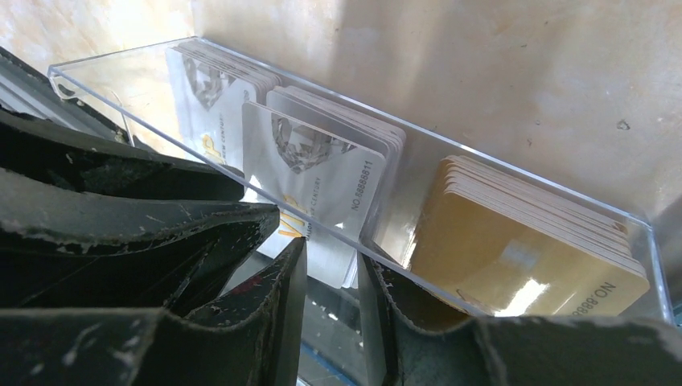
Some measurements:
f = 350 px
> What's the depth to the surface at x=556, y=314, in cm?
About 10.1 cm from the camera.
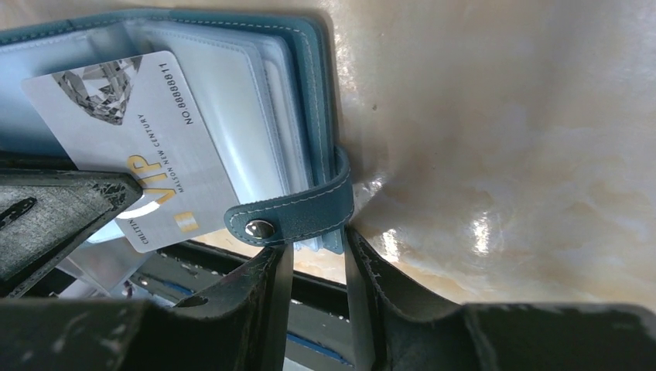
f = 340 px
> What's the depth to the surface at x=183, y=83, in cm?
About 12.3 cm from the camera.
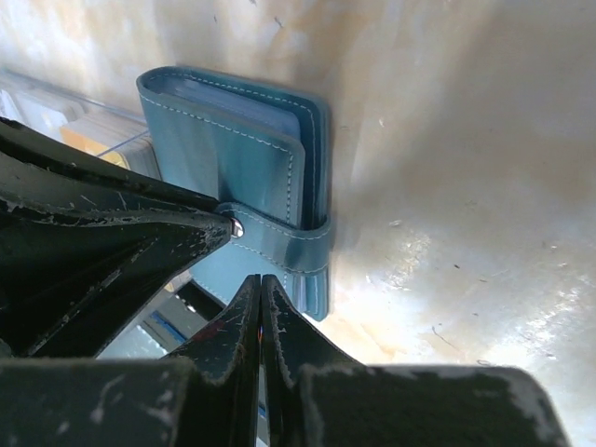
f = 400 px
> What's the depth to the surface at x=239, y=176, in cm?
About 13.8 cm from the camera.
